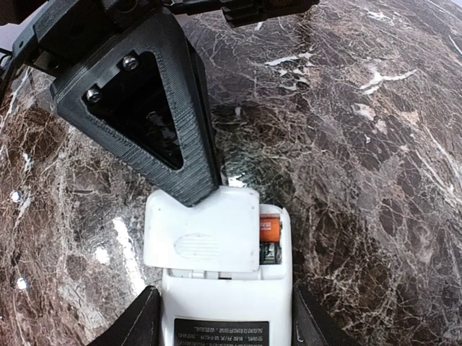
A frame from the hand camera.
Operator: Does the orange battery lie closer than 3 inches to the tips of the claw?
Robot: Yes
